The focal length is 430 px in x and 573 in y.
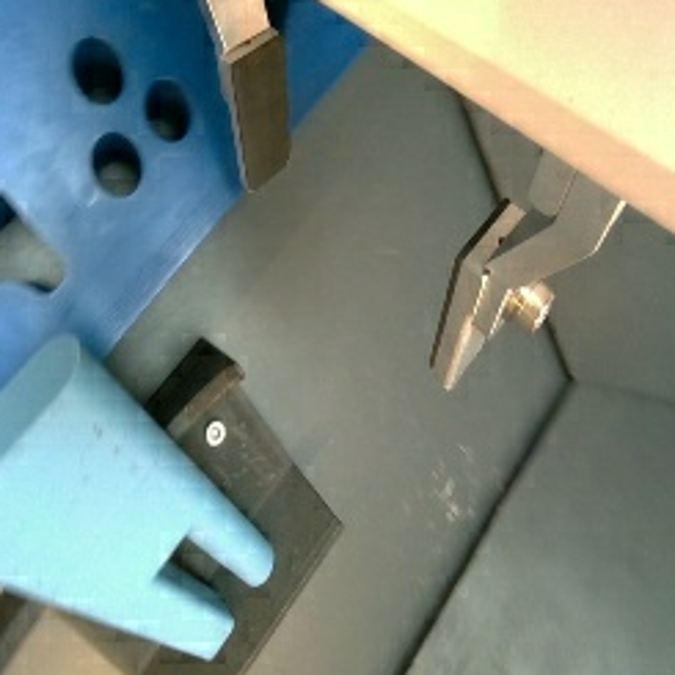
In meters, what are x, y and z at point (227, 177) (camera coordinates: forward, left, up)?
(0.184, 0.048, 0.052)

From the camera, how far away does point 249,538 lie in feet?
0.69

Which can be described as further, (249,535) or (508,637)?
(508,637)

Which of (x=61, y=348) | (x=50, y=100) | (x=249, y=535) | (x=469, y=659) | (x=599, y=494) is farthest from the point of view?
(x=599, y=494)

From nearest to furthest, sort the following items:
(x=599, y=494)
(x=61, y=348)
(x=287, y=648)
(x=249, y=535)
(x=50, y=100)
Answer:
1. (x=61, y=348)
2. (x=50, y=100)
3. (x=249, y=535)
4. (x=287, y=648)
5. (x=599, y=494)

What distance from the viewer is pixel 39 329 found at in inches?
6.17

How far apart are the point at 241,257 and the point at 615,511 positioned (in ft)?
1.01

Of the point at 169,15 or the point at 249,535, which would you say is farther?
the point at 249,535

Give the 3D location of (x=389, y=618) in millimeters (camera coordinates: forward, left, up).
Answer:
(305, -37, -150)

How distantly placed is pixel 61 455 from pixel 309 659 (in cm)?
21.5

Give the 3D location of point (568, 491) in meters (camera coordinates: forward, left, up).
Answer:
(0.334, -0.178, -0.089)

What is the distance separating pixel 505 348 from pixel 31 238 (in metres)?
0.31

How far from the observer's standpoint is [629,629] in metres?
0.30

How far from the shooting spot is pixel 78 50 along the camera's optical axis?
0.16 m

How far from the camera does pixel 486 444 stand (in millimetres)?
335

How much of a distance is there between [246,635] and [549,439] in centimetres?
25.8

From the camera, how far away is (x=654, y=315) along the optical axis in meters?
0.32

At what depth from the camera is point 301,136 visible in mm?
249

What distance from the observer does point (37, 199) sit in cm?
15.3

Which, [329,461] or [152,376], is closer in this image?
[152,376]

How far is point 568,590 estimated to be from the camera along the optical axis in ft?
1.02

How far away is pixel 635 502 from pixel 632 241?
148 millimetres

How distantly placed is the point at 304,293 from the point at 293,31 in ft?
0.35
